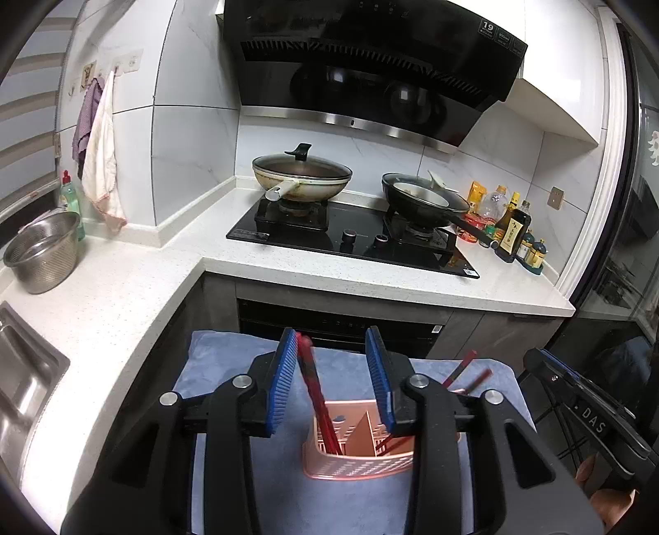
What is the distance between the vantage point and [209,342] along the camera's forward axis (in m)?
0.419

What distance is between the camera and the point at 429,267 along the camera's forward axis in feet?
2.259

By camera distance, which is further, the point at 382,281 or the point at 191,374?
the point at 382,281

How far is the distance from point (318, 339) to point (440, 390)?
0.654 metres

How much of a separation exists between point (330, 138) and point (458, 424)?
41.50 inches

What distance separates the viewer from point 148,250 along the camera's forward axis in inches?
20.65

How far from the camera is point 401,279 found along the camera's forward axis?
0.619 m

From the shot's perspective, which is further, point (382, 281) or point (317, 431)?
point (382, 281)

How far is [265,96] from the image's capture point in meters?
0.764

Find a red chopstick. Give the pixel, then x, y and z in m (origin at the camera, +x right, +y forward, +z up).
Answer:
[315, 395], at (-0.013, 0.205, -0.114)

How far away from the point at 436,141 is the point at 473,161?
250mm

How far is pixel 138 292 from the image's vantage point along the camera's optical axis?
1.312 feet

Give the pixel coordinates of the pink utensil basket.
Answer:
[358,457]

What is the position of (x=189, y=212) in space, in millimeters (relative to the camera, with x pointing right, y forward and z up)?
(-422, 665, 163)

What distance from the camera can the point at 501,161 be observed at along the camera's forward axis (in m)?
0.940

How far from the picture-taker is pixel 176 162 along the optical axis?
546 mm

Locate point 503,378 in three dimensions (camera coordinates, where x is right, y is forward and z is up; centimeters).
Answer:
(39.6, 43.7, -25.3)

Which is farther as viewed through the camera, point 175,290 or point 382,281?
point 382,281

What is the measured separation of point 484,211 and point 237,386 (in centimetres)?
125.5
